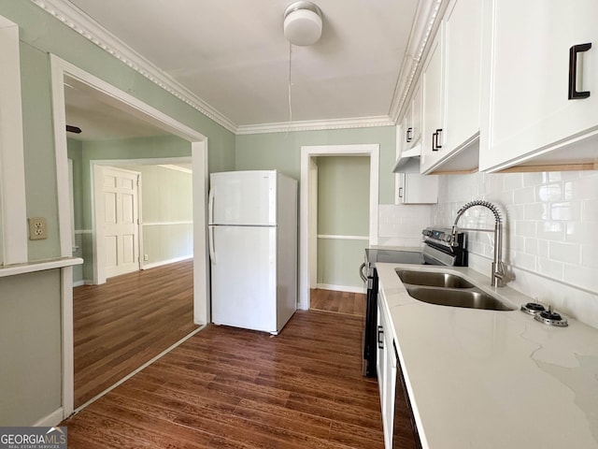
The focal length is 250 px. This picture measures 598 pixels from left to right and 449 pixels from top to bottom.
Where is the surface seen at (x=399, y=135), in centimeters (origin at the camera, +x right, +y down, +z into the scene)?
(110, -98, 280)

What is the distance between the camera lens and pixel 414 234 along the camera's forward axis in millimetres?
2916

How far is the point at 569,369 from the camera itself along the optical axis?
1.90 feet

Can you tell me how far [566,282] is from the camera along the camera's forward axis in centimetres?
89

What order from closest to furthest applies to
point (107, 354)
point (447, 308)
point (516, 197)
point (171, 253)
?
point (447, 308), point (516, 197), point (107, 354), point (171, 253)

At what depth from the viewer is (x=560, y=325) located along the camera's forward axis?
0.79m

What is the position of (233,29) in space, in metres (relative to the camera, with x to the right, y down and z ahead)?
(-0.40, -1.19, 1.56)

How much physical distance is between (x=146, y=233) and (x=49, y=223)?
4420 mm

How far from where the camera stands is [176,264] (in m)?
5.97

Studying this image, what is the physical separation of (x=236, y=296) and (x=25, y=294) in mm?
1592

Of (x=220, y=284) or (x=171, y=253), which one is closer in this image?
(x=220, y=284)

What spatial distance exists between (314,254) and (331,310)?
0.96 metres

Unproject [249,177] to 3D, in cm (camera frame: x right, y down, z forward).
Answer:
(-48, -46, 249)

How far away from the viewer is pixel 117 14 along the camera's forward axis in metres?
1.46

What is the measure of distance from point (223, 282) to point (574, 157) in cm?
262

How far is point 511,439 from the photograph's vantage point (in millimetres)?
395

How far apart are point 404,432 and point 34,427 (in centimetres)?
184

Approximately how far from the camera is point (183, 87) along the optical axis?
227cm

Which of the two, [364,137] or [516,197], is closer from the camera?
[516,197]

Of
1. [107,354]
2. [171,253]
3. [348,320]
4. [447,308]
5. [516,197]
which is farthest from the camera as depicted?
[171,253]

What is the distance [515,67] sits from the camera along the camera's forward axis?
0.69 m

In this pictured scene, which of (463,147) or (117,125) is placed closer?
(463,147)

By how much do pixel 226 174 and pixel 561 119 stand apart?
2.42 metres
